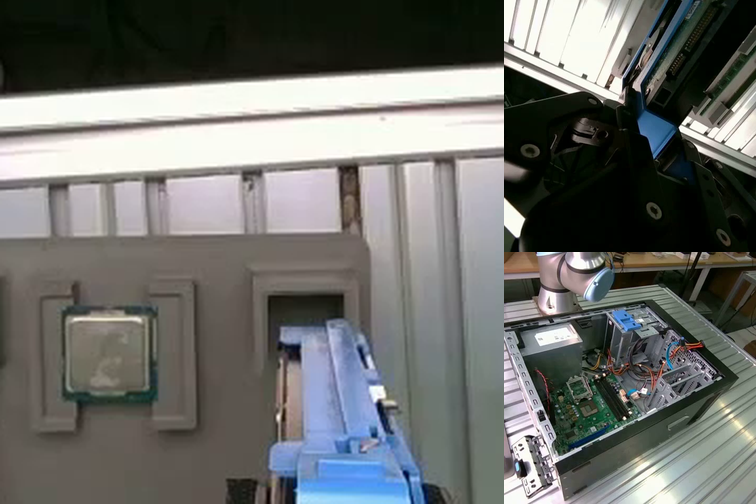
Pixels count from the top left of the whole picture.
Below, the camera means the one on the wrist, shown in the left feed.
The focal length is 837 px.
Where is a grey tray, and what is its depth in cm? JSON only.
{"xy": [220, 279], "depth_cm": 33.7}
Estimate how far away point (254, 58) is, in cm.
117.2
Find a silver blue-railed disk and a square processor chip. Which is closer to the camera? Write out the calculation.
Silver blue-railed disk: at (336, 416), depth ≈ 17.0 cm
Square processor chip: at (108, 355), depth ≈ 32.5 cm
Comparison: 17.0 < 32.5
Answer: silver blue-railed disk
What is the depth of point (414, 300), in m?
0.348
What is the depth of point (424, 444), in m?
0.349
